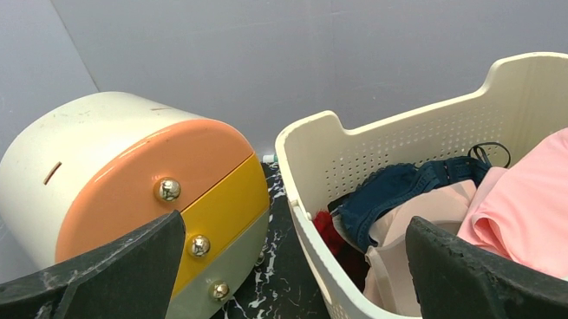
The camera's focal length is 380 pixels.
The camera sees the pink garment at (x=565, y=213) at a depth of thirteen inches.
The camera sees the cream perforated basket at (x=540, y=90) at a depth of eighteen inches.
In the left-right direction, the pink garment at (x=565, y=213) is displaced from the claw by nine inches to the right.
